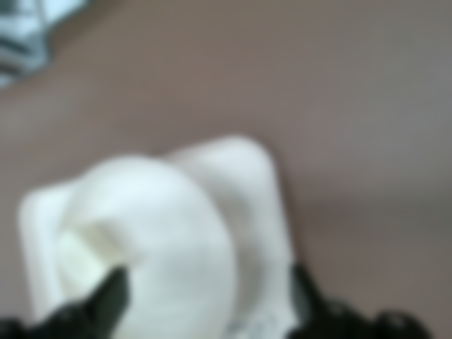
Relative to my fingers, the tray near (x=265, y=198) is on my right.
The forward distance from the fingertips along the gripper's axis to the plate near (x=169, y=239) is 109 millimetres.
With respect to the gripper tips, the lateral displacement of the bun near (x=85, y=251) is 123 millimetres left.
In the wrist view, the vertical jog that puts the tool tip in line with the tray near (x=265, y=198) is 26 millimetres up.
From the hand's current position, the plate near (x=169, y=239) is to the left.
